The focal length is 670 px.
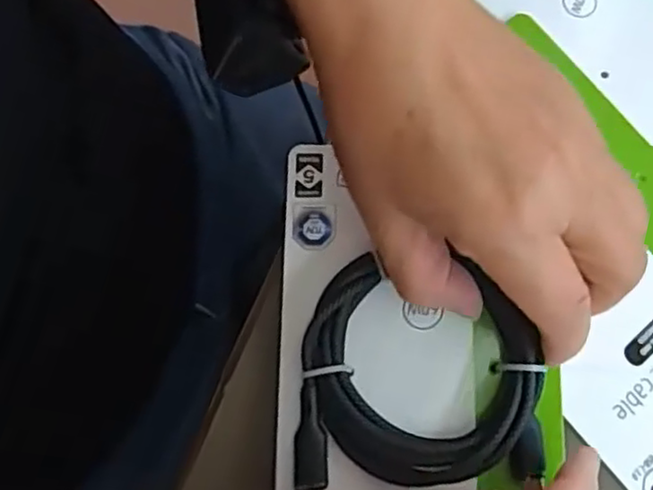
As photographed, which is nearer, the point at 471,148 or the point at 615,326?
the point at 471,148

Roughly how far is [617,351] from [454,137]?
0.12 meters

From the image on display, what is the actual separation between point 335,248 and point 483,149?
0.282 ft

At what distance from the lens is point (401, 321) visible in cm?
24.2

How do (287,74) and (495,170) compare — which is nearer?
(495,170)

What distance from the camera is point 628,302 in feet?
0.79

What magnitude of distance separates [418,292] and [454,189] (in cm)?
5.0

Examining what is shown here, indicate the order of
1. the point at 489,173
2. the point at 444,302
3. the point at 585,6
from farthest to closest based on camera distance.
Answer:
the point at 585,6
the point at 444,302
the point at 489,173

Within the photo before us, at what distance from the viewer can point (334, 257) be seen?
24.9 cm

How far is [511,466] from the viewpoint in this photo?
225 mm

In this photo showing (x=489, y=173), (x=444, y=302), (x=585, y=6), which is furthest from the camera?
(x=585, y=6)

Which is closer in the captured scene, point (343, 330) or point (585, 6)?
point (343, 330)

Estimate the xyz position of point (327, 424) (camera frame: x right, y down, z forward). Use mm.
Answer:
(2, 60, 232)

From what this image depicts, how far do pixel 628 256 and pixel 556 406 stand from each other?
66 mm

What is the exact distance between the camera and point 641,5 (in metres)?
0.26

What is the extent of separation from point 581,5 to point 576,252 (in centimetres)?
13.3

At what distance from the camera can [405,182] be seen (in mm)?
190

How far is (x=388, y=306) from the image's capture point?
0.24 m

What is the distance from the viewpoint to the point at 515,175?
176 millimetres

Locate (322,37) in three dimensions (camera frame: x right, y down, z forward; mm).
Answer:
(-1, -59, 190)

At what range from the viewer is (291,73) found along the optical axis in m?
0.24

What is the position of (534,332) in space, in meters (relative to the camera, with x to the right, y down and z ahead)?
(0.071, 0.030, 0.222)

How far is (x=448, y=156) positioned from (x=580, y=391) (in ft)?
0.39
